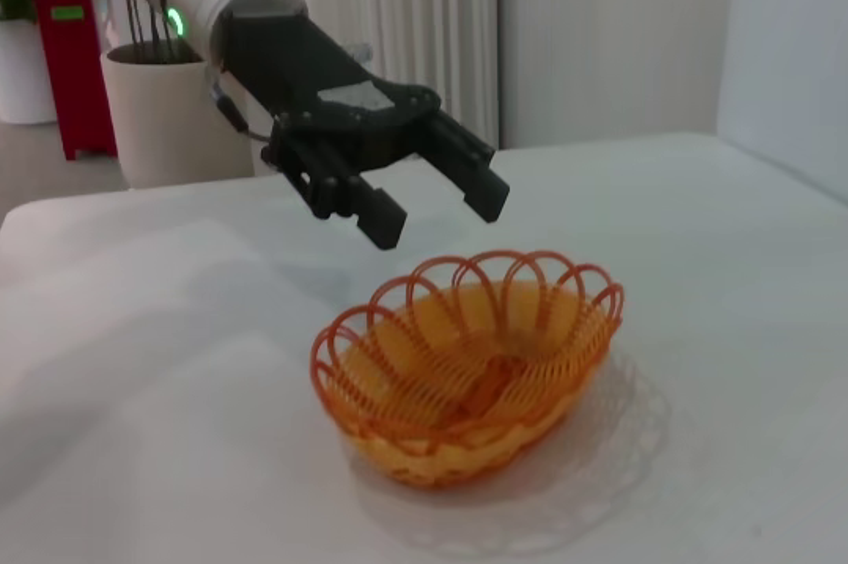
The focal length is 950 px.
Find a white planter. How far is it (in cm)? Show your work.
Pixel: (10, 46)
Edge pixels: (3, 21), (29, 123)
Span in the image = √((29 - 3)² + (123 - 21)²) = 105 px
True span ≈ 34.5 cm
Distance from the camera = focal length · true span / span in the image = 950 · 34.5 / 105 = 312.1 cm
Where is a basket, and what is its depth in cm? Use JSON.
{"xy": [444, 376], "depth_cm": 43.8}
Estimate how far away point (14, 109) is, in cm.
323.1
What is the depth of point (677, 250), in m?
0.622
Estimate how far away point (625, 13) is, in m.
1.257
